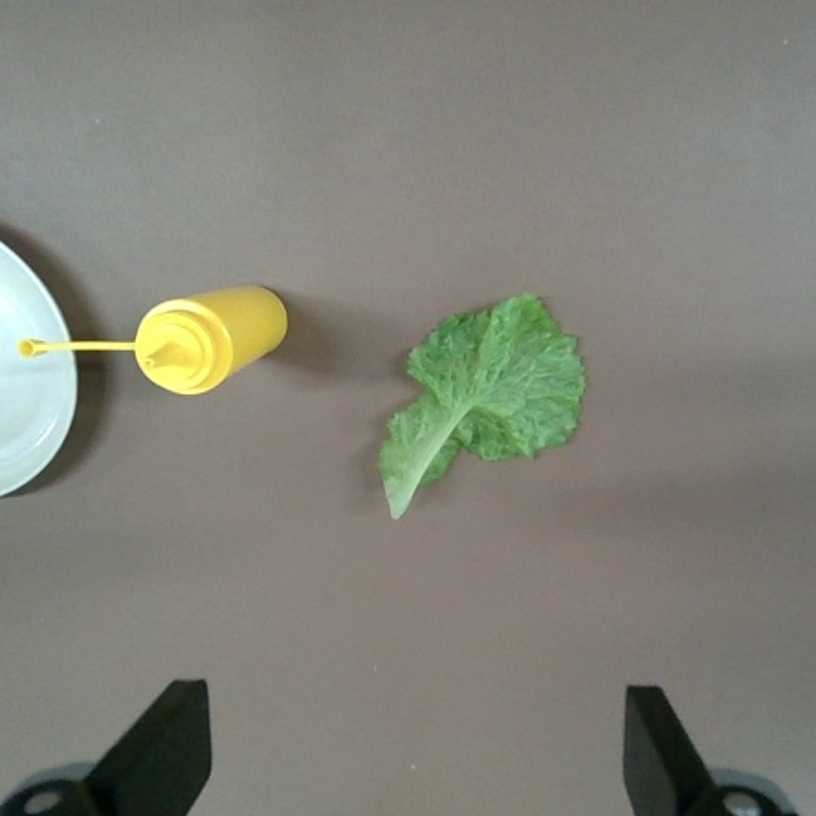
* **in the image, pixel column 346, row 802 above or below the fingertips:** Below
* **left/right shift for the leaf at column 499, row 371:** Right 3.4 cm
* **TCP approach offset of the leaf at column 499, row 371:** 32.9 cm
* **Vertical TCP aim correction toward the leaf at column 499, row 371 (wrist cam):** Up
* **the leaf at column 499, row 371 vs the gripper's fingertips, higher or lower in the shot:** Higher
